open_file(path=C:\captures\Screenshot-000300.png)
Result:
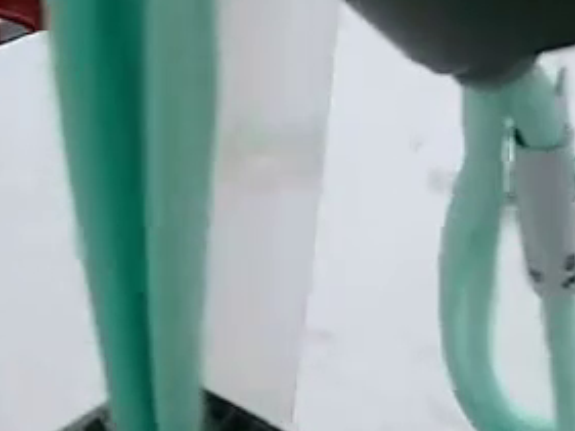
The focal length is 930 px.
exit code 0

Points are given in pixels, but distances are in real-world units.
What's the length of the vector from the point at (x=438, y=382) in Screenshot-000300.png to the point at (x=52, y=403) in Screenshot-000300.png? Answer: Roughly 4.5 in.
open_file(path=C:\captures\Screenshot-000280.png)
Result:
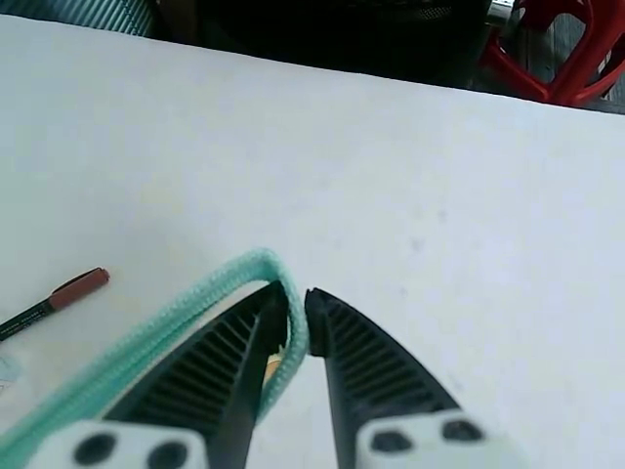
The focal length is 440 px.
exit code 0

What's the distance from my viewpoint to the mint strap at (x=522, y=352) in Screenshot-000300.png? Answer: Roughly 11.9 in from the viewpoint.
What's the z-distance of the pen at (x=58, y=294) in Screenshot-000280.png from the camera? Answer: 11.9 in or so.
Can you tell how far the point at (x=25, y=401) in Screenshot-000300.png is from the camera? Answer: The point at (x=25, y=401) in Screenshot-000300.png sits about 10.2 in away.
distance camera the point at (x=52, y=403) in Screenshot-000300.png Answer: It's roughly 10.3 in from the lens.
